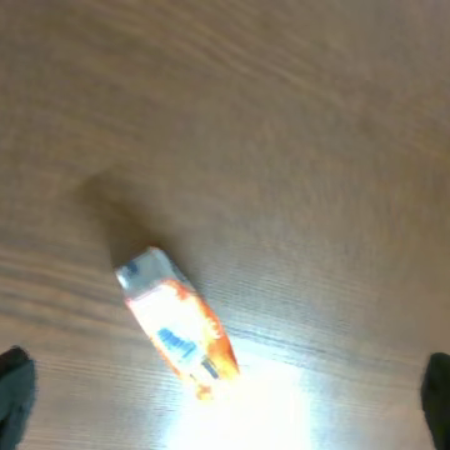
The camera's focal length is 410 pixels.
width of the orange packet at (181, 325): 3.0 cm.
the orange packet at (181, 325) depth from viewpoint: 19.1 cm.
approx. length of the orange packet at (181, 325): 8.0 cm.
